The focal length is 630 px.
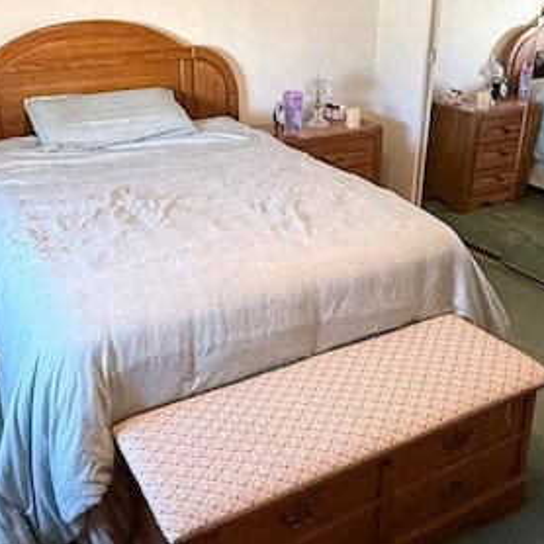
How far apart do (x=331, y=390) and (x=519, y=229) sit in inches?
81.9

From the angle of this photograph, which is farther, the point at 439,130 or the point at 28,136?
the point at 439,130

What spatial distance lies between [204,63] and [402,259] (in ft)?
5.88

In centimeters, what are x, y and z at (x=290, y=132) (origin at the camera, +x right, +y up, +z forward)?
(10, 76, 328)

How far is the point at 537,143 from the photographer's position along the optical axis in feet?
10.0

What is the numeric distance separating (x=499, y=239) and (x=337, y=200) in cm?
161

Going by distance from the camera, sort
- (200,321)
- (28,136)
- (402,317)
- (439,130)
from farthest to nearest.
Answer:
1. (439,130)
2. (28,136)
3. (402,317)
4. (200,321)

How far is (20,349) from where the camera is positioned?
162cm

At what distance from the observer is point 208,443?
58.6 inches

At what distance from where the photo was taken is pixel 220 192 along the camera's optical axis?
7.26 ft

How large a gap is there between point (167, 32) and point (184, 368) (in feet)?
6.68

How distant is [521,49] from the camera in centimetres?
292

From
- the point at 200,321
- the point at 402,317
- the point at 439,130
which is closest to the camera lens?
the point at 200,321

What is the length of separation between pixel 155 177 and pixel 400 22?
6.30 ft

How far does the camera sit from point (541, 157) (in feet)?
10.1

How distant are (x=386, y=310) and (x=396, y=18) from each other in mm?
2280

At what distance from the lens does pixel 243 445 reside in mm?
1485

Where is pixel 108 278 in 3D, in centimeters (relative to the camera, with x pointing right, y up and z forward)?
(-42, -1, 164)

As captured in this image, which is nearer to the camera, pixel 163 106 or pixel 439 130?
pixel 163 106

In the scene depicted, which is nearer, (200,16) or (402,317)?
(402,317)

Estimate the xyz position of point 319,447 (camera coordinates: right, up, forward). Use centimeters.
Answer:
(11, -37, 149)

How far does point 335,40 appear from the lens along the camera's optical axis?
349cm

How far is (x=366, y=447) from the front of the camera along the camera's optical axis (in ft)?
4.93
